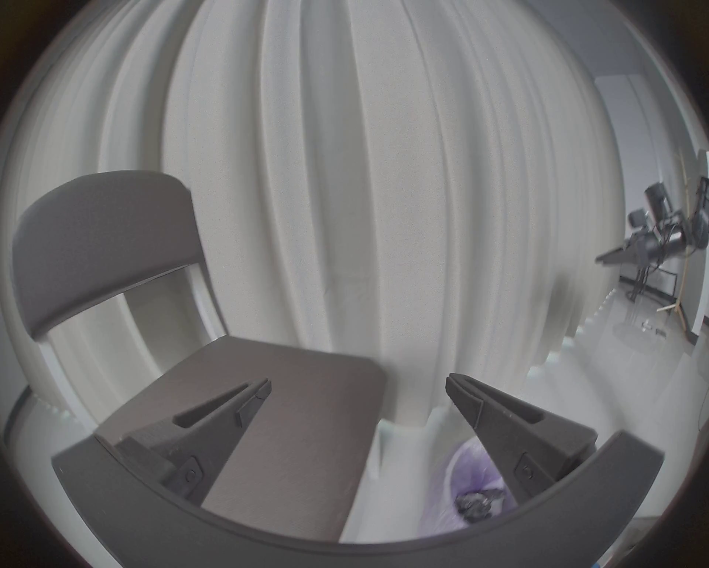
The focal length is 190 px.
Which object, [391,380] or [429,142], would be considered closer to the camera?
[429,142]

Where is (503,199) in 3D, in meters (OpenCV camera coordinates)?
(0.309, -0.173, 0.310)

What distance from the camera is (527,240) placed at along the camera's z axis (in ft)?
1.292

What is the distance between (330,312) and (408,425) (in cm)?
49.5

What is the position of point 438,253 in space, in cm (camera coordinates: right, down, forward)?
(16.0, -5.8, 34.0)

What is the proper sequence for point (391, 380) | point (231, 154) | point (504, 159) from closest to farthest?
point (231, 154)
point (504, 159)
point (391, 380)

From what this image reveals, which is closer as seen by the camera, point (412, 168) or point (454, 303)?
point (412, 168)

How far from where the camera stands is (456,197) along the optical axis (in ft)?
1.245

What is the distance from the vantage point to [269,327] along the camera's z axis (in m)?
0.385

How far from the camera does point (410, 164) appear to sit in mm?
309

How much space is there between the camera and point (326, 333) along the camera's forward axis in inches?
12.45

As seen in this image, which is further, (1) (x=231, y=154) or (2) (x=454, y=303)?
(2) (x=454, y=303)

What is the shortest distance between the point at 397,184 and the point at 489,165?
200 millimetres

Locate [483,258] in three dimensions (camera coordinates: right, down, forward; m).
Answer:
(0.287, -0.055, 0.368)

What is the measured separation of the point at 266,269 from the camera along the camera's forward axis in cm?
36.6

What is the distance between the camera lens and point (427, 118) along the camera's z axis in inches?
10.40

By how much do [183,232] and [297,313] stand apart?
11.58 inches

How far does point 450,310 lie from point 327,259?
1.126 ft

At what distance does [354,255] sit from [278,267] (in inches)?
6.51

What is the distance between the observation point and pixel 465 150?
1.034 ft

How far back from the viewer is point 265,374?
0.815ft

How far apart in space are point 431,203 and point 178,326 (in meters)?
0.599

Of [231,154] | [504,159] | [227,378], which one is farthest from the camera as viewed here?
[504,159]
